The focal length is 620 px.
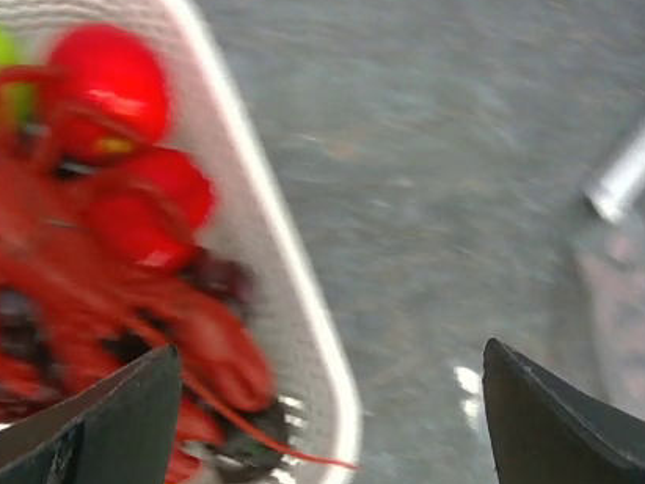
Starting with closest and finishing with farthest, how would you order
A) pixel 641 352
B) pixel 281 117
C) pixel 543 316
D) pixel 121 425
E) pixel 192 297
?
pixel 121 425
pixel 192 297
pixel 281 117
pixel 543 316
pixel 641 352

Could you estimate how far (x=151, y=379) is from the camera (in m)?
0.124

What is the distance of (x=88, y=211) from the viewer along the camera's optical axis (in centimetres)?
32.6

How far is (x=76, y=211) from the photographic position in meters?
0.310

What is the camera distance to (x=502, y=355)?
0.132 meters

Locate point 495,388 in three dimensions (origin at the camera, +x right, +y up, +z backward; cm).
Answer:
(3.9, -3.3, -13.5)

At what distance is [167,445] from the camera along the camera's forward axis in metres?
0.134

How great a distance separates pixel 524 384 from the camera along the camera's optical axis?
0.113 m

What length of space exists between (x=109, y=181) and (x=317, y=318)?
0.136 metres

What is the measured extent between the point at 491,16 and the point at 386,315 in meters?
0.281

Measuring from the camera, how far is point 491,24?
1.786ft

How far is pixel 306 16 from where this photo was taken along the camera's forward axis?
474mm

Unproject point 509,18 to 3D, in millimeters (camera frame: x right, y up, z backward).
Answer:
(166, 198, -553)

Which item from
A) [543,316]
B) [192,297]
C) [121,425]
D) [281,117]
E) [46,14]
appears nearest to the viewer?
[121,425]

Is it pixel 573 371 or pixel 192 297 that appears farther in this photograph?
pixel 573 371

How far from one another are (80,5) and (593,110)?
45.4cm

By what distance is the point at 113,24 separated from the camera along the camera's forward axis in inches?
14.74

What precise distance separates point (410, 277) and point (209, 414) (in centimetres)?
20.6

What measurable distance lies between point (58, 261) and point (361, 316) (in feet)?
0.789

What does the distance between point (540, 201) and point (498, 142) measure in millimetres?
67

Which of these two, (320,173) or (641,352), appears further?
(641,352)

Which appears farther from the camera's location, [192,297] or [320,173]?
[320,173]

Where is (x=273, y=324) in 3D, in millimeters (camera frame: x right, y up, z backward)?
(-31, -53, -396)
